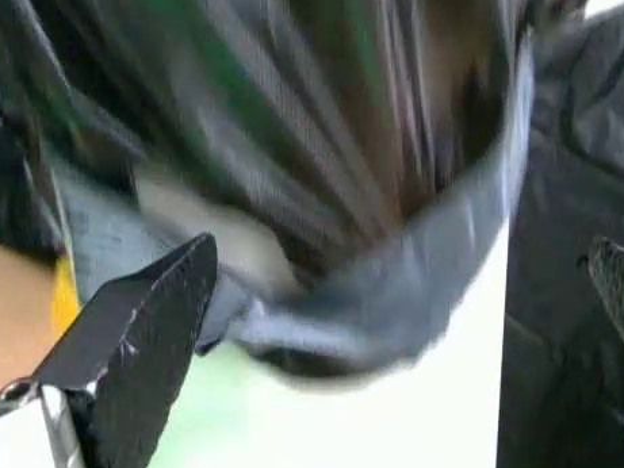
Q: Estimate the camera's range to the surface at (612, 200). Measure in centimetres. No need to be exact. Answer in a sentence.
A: It's about 34 cm away.
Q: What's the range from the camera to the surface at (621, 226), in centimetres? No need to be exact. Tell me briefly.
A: Depth: 33 cm.
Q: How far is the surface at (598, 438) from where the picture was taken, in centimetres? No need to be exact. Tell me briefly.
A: Somewhere near 32 cm.
